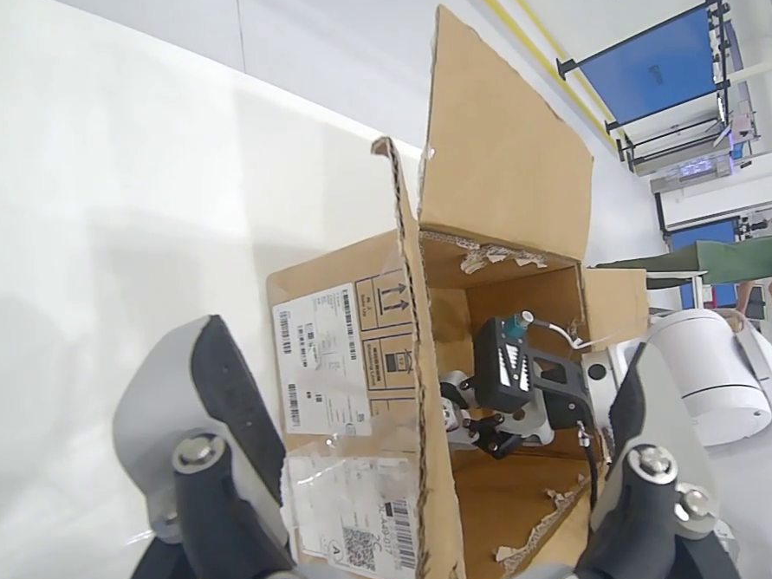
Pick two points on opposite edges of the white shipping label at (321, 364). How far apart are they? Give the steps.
True size ≈ 10.1 cm
Endpoints: (315, 294), (328, 433)
Size in pixels = √((328 - 315)² + (433 - 294)²) = 140 px
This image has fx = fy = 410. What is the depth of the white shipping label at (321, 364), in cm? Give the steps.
Distance = focal length × true size / size in pixels = 410 × 10.1 / 140 = 29.6 cm
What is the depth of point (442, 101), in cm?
23.5
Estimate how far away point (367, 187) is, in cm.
45.3
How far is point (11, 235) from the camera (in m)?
0.221
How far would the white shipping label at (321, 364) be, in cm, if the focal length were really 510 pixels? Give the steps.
Distance = focal length × true size / size in pixels = 510 × 10.1 / 140 = 36.8 cm
